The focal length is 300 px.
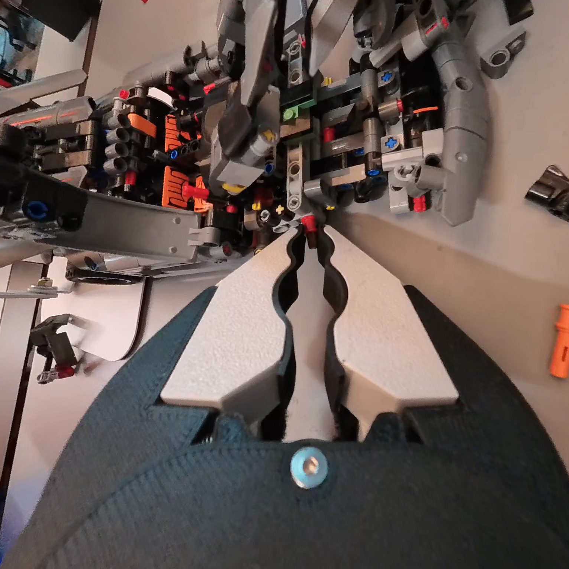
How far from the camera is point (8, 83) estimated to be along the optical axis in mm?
3002

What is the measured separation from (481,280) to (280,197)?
0.094 metres

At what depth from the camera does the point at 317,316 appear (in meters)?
0.153

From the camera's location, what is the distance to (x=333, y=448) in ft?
0.176

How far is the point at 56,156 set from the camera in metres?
0.158

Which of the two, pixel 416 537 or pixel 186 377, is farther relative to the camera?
pixel 186 377

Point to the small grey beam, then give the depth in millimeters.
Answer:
(295,172), 132 millimeters

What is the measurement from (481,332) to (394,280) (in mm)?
49

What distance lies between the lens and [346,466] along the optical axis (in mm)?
51

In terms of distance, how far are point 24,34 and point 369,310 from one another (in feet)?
14.099

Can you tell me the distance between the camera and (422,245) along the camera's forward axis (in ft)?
0.411

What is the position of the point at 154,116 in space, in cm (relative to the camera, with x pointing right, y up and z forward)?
(-7.3, 9.6, 17.0)

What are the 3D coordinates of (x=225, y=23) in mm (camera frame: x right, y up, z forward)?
(-23, 104, 113)

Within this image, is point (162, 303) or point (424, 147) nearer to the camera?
point (424, 147)

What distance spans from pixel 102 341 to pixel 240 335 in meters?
0.227

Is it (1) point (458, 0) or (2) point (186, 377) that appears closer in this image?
(2) point (186, 377)

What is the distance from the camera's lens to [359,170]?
0.413 ft

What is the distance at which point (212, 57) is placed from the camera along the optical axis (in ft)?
0.503
